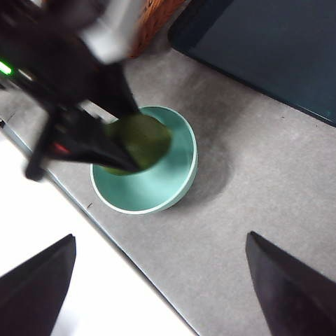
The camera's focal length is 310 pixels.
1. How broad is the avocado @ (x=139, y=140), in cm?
4.9 centimetres
